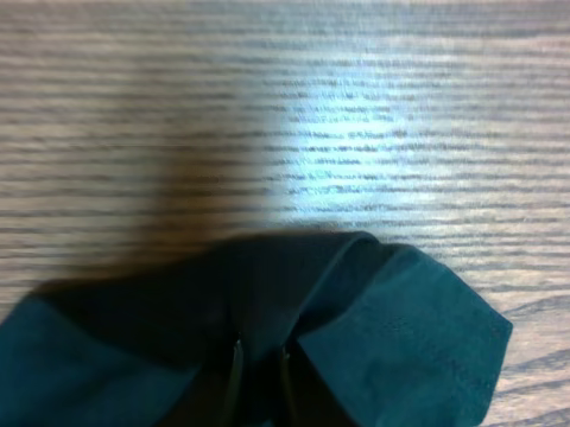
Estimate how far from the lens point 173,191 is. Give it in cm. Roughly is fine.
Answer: 12
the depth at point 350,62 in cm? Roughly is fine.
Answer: 12
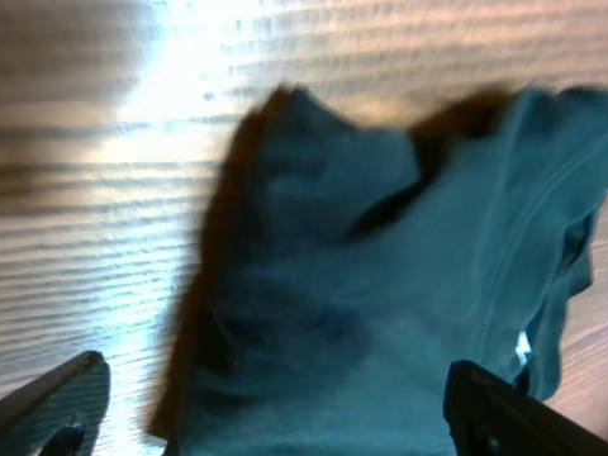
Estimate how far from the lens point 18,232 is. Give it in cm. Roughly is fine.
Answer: 11
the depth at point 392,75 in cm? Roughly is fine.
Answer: 14
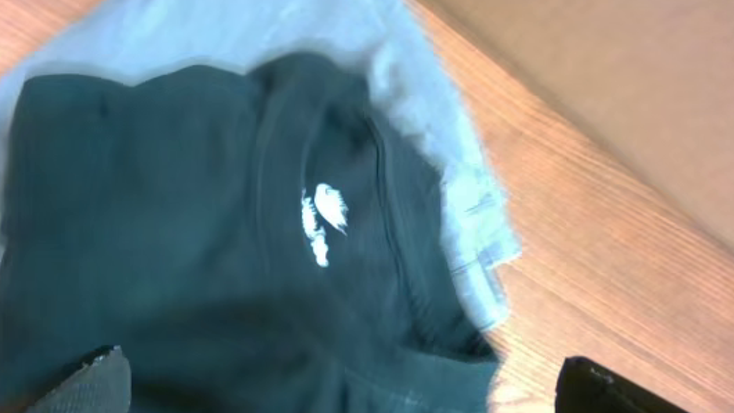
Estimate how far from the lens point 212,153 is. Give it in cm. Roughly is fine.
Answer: 17
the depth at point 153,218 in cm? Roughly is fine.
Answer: 15
